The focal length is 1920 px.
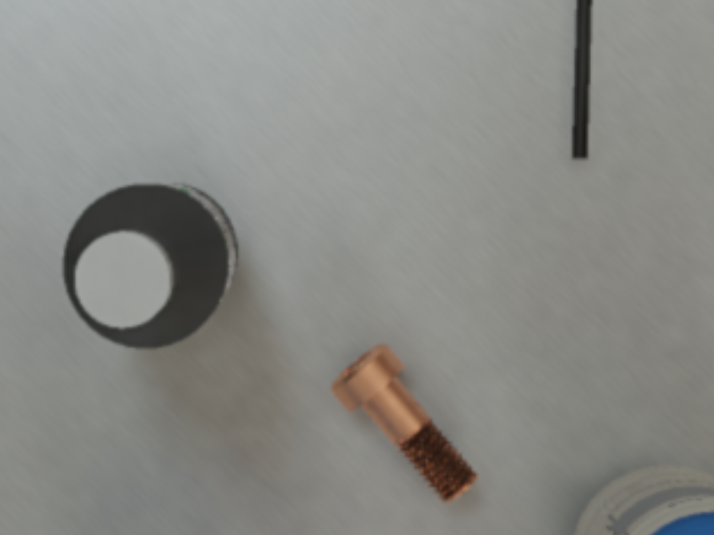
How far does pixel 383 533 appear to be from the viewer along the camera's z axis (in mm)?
842

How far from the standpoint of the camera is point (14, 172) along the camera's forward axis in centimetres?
82.9

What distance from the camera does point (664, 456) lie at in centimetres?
84.4

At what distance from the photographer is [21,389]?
2.735 feet

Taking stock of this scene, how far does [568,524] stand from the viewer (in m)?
0.84

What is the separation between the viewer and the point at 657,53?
836mm
